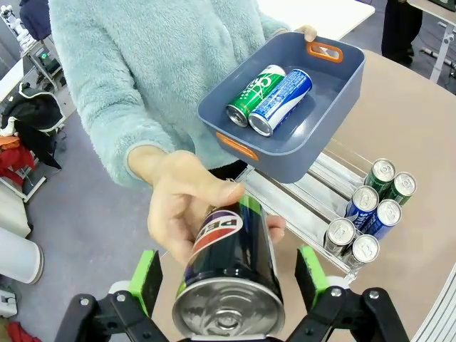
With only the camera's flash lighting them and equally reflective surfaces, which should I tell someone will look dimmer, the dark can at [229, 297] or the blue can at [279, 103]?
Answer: the blue can
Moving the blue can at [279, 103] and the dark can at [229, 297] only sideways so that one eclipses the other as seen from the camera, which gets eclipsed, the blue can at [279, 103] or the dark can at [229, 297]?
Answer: the blue can
